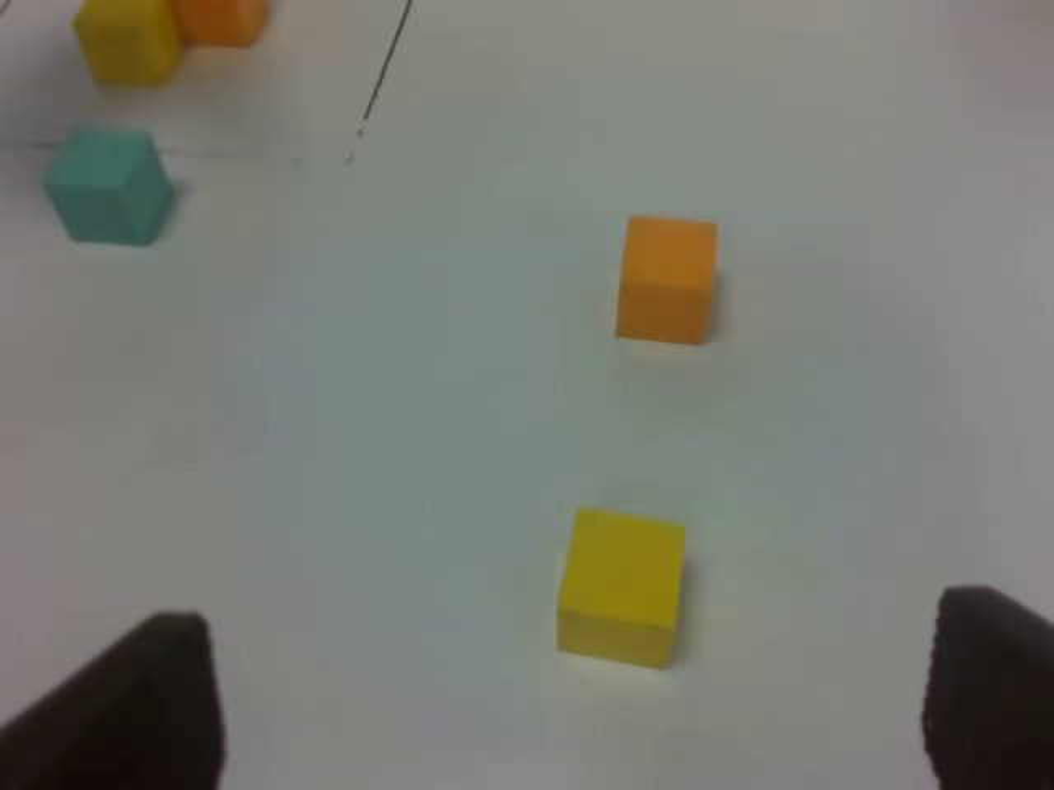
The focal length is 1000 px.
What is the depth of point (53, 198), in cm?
49.2
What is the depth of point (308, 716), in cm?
36.2
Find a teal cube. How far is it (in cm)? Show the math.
Position in the image: (111, 193)
Opposite edges: (46, 181), (172, 191)
Apparent size = √((172 - 46)² + (191 - 181)²) = 126 px
Actual size ≈ 6.1 cm
Depth = focal length × actual size / apparent size = 1000 × 6.1 / 126 = 48.4 cm
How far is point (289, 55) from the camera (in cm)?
61.4
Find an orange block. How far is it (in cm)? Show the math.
Position in the image: (671, 254)
Opposite edges: (661, 341), (674, 218)
Apparent size = √((674 - 661)² + (341 - 218)²) = 124 px
Actual size ≈ 5.6 cm
Depth = focal length × actual size / apparent size = 1000 × 5.6 / 124 = 45.2 cm
